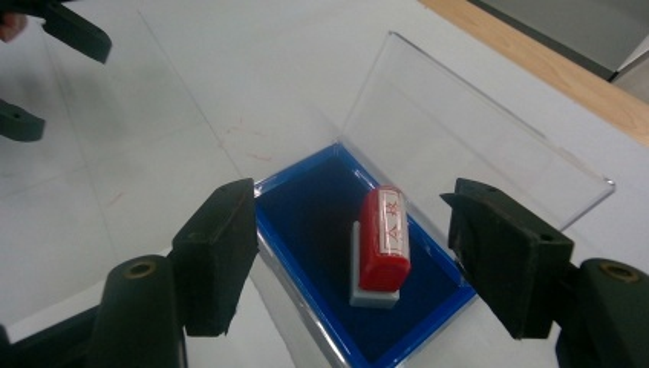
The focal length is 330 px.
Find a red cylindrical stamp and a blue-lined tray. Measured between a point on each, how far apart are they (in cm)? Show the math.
Red cylindrical stamp: pixel (384, 220), depth ≈ 14.9 cm
Blue-lined tray: pixel (309, 197), depth ≈ 21.6 cm
Gap in the image plane ≈ 3.7 cm
Depth gap = 21.6 - 14.9 = 6.7 cm
Total distance = √(gap in the image plane² + depth gap²) = √(3.7² + 6.7²) = 7.7 cm
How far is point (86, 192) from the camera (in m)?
0.228
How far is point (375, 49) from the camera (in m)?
0.343
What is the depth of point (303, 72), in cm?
31.5
